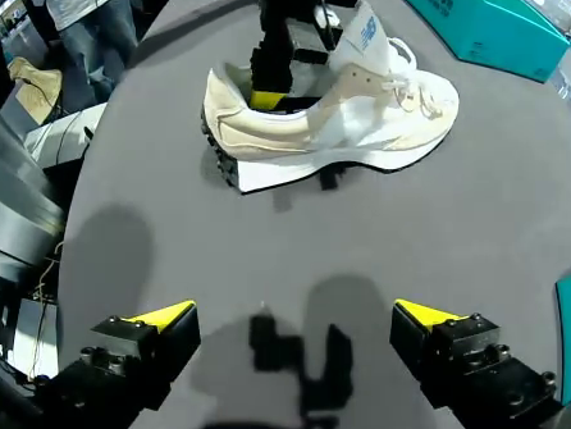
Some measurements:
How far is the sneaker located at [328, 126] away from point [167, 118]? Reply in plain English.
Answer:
The real-world distance between the sneaker located at [328, 126] and point [167, 118] is approximately 0.231 meters.
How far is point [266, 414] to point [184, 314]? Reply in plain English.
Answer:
Point [266, 414] and point [184, 314] sit about 0.161 meters from each other.
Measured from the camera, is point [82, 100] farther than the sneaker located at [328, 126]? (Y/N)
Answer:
Y
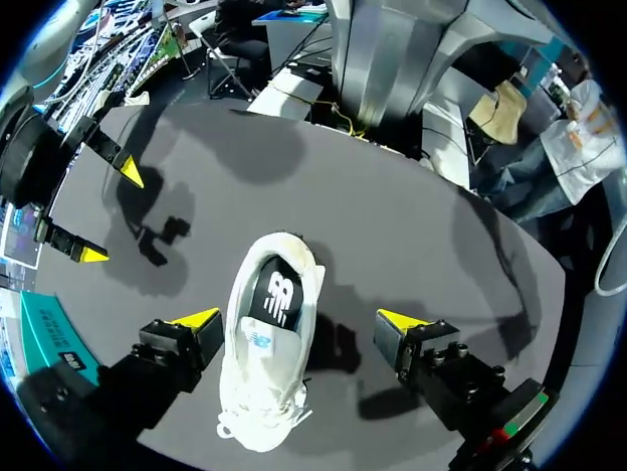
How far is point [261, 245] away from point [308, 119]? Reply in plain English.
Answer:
The real-world distance between point [261, 245] and point [308, 119] is approximately 0.633 meters.
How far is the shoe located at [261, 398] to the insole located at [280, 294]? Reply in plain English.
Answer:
The shoe located at [261, 398] and the insole located at [280, 294] sit about 0.119 meters from each other.
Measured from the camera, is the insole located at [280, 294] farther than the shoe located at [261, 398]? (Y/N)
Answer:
Y
